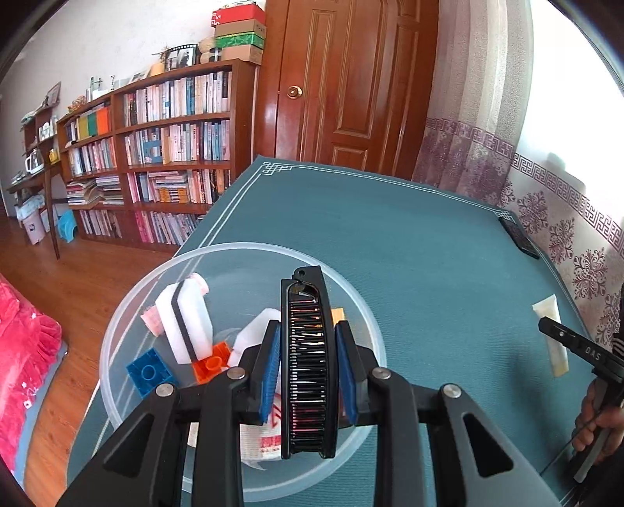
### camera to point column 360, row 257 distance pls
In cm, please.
29.5

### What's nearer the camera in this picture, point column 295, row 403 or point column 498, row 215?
point column 295, row 403

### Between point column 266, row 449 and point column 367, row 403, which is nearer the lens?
point column 367, row 403

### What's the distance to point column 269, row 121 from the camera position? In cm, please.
103.2

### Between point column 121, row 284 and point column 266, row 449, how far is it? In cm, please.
146.0

